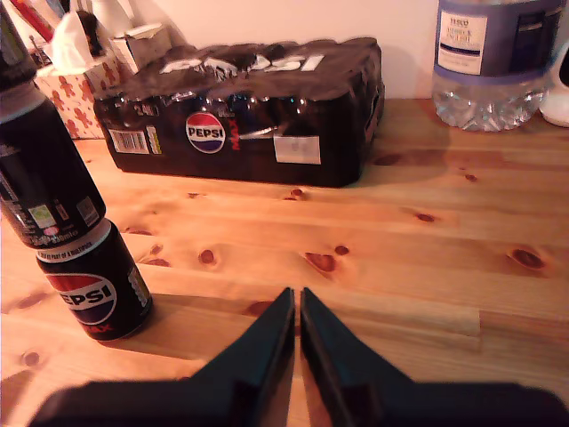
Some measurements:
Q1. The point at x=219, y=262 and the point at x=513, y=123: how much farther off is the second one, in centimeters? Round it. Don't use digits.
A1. Thirteen centimetres.

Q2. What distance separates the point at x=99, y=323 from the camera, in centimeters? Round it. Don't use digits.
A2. Thirty-six centimetres.

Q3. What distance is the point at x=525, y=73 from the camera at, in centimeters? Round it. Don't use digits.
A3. Fifty-two centimetres.

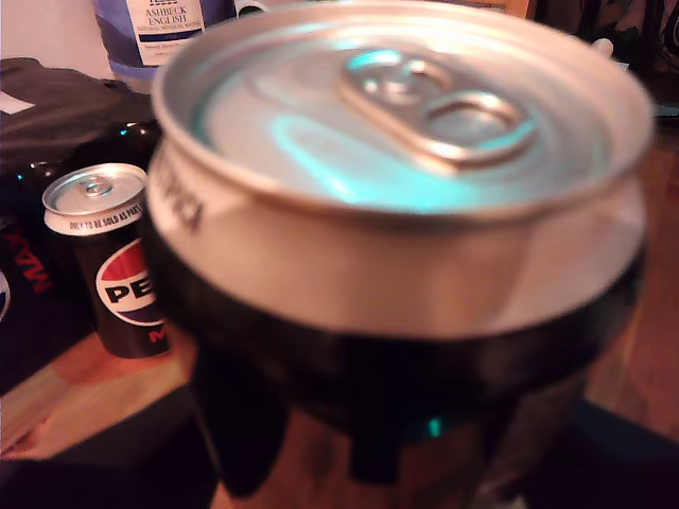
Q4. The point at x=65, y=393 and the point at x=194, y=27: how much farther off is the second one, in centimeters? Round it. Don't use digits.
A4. Twenty-one centimetres.

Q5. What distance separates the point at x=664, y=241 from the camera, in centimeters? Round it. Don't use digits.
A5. Forty centimetres.

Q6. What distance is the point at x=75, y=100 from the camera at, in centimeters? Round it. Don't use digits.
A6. Thirty-six centimetres.

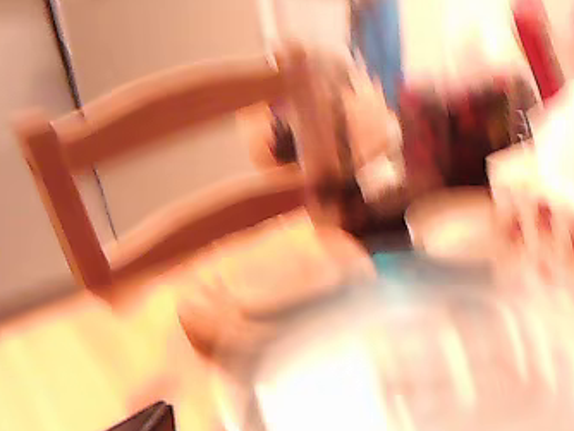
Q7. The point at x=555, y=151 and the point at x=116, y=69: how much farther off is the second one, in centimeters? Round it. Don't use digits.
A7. One hundred thirty centimetres.

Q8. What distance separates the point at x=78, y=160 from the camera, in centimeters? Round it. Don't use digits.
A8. Eighty-one centimetres.

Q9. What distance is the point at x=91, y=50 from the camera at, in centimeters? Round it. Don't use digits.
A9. One hundred eighty-nine centimetres.

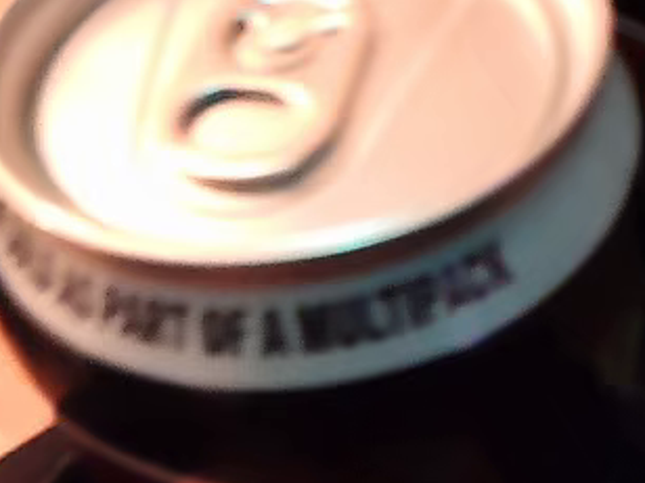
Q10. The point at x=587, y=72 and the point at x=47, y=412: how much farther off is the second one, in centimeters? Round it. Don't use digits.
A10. Twelve centimetres.

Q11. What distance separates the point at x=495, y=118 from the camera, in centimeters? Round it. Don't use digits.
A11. Seven centimetres.

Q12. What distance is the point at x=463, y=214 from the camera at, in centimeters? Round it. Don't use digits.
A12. Seven centimetres.

